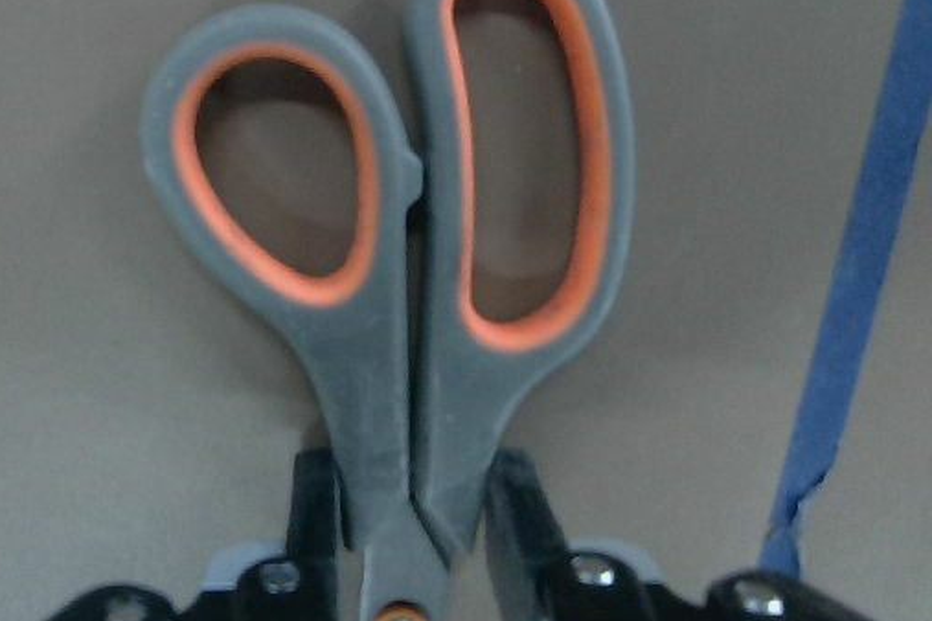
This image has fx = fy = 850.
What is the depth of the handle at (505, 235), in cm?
14.9
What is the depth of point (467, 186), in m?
0.140
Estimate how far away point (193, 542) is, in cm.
15.6
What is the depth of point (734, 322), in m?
0.155
